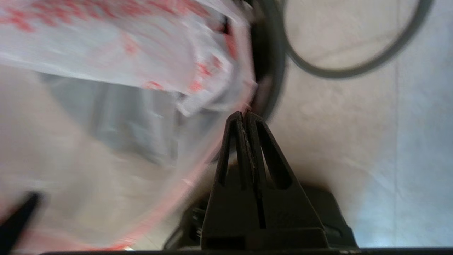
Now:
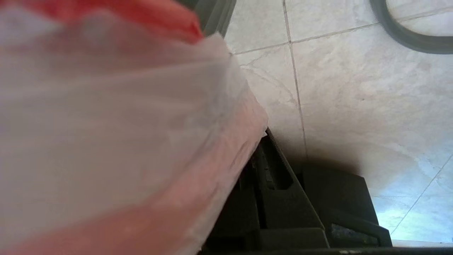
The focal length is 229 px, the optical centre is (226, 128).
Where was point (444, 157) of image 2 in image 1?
[391, 168]
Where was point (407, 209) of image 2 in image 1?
[392, 235]
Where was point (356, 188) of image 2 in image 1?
[326, 202]
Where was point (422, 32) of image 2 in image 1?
[326, 68]
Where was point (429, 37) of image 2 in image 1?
[332, 71]
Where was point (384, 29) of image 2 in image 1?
[302, 68]
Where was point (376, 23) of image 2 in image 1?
[296, 65]
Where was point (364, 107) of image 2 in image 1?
[311, 127]
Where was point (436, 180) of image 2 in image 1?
[398, 194]
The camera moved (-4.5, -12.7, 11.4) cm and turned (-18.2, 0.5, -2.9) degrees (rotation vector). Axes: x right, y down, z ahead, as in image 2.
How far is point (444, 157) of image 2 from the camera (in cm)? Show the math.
Match in image 1: (391, 168)
Lens distortion: small
Corrected for the turn = (391, 168) rotated by (18.2, -0.5, 2.9) degrees = (386, 103)
Shift in x = 386 - 444 = -58 px
Pixels from centre = 386 - 226 = 160 px
Depth = (focal length * move right - pixels from centre * move ahead) / shift = (229 * (-4.5) - 160 * 11.4) / (-58) = (-1030.5 - 1824) / (-58) = -2854.5 / (-58) = 49.2 cm
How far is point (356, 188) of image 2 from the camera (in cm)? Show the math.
Match in image 1: (326, 202)
Lens distortion: small
Corrected for the turn = (326, 202) rotated by (18.2, -0.5, 2.9) degrees = (317, 131)
Shift in y = 131 - 188 = -57 px
Pixels from centre = 131 - 128 = 3 px
Depth = (focal length * move down - pixels from centre * move ahead) / shift = (229 * (-12.7) - 3 * 11.4) / (-57) = (-2908.3 - 34.2) / (-57) = -2942.5 / (-57) = 51.6 cm
